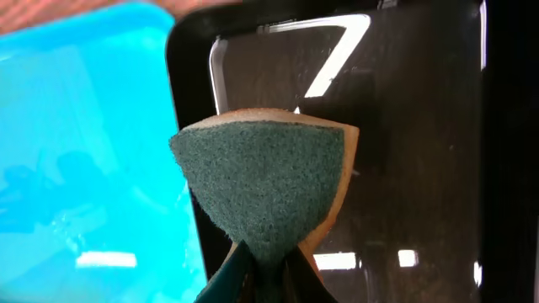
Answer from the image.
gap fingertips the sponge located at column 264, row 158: 38 millimeters
